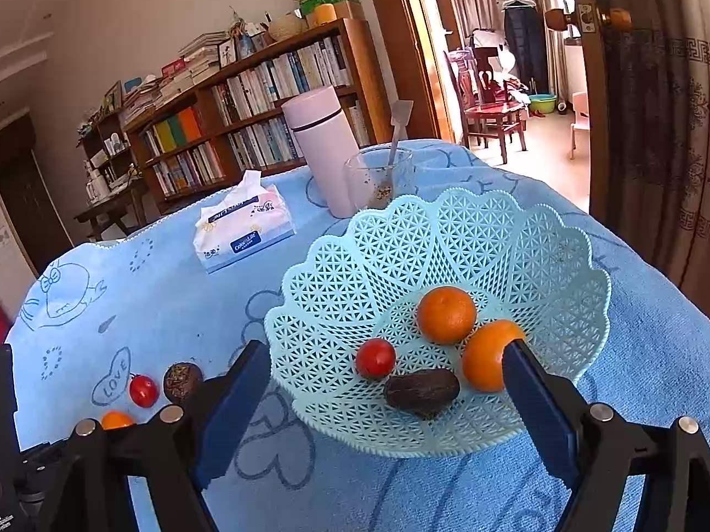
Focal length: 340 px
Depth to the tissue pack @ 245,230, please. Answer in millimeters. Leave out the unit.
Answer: 379
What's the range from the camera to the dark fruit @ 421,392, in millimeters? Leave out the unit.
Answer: 165
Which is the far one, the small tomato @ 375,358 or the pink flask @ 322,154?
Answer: pink flask
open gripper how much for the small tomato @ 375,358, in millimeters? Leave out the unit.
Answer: 26
